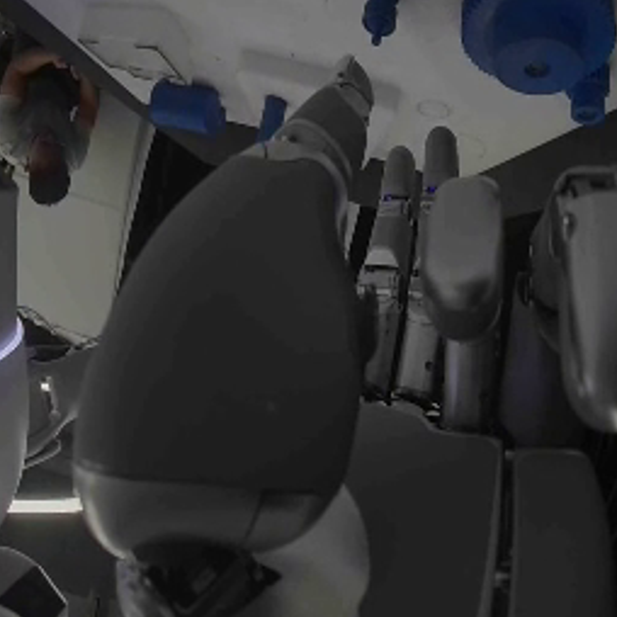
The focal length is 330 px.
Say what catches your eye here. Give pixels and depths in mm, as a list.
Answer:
- gear (535, 18): 75 mm

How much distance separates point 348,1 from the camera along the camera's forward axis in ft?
0.383

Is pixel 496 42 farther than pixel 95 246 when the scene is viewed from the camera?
No

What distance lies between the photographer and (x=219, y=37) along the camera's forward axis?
0.169 m

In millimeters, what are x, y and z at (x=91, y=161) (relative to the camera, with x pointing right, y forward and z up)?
(-1122, 1417, 534)

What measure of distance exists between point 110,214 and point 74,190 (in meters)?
0.222

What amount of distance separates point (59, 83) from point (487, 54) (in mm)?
1655

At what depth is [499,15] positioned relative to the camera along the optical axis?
0.082 m

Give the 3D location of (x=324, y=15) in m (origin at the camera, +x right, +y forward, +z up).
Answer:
(0.006, 0.130, 0.109)

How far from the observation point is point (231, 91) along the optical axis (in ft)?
0.811

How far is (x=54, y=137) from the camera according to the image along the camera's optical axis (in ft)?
3.405

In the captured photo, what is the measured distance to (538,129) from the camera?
17.7 cm

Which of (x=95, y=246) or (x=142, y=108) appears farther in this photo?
(x=95, y=246)

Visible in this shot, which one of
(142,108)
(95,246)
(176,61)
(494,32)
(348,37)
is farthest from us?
(95,246)

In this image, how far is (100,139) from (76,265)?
0.548m

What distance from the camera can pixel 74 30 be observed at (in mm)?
184

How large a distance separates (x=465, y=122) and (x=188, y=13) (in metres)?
0.191

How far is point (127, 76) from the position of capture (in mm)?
261
